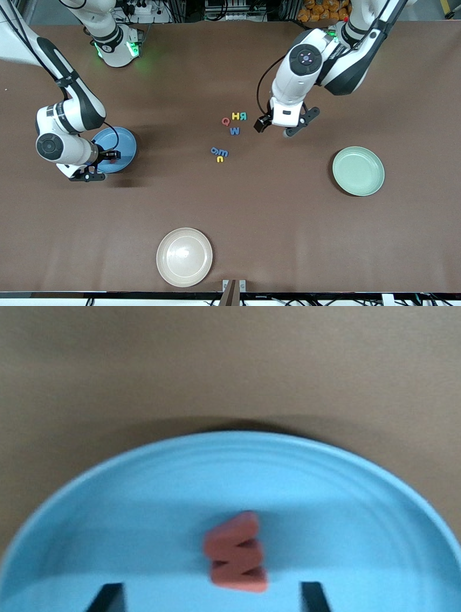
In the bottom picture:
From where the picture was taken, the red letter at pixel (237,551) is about 7 in away.
